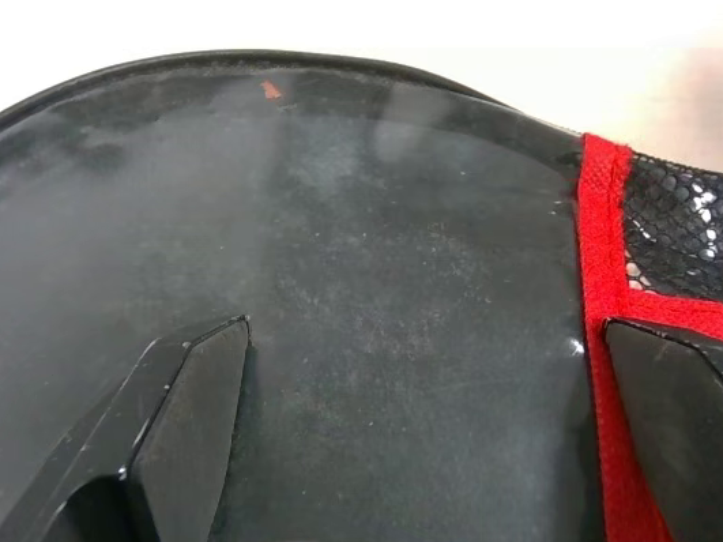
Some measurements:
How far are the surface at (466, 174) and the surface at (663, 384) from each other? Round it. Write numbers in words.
seven centimetres

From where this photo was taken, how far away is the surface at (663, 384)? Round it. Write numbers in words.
eight centimetres

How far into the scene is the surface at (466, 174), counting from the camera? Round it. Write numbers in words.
thirteen centimetres

